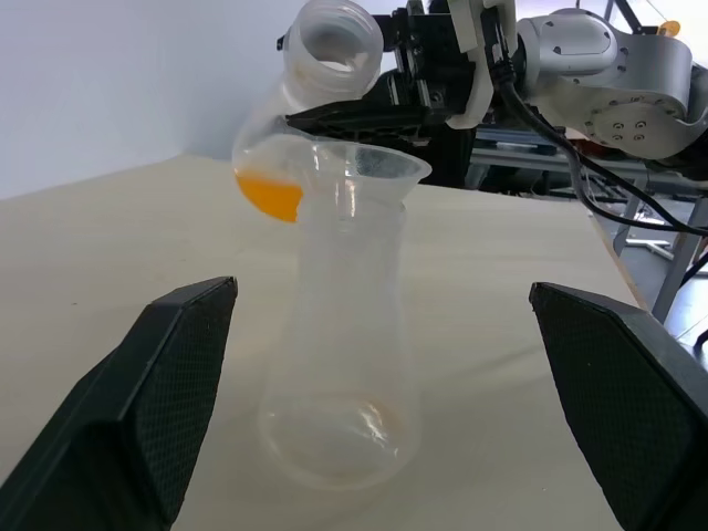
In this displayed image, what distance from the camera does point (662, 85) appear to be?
0.25 metres

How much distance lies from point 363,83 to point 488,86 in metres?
0.07

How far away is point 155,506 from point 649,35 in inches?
12.95

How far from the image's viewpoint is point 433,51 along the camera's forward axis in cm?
22.1

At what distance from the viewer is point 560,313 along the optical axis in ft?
0.30

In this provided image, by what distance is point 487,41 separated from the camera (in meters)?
0.21

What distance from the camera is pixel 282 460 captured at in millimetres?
207

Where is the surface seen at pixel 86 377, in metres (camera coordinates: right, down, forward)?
(-0.038, 0.016, 0.061)

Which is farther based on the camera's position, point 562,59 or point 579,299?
point 562,59

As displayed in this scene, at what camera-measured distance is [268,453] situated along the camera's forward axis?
0.689ft

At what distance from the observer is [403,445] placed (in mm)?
223

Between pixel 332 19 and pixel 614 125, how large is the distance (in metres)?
0.19

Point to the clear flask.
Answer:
(305, 100)

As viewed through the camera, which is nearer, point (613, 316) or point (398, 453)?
point (613, 316)

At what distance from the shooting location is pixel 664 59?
0.827 feet

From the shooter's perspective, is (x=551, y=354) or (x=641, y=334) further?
(x=551, y=354)

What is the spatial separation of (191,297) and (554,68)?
10.01 inches

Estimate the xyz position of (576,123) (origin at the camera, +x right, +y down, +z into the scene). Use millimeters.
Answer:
(145, -94, 281)
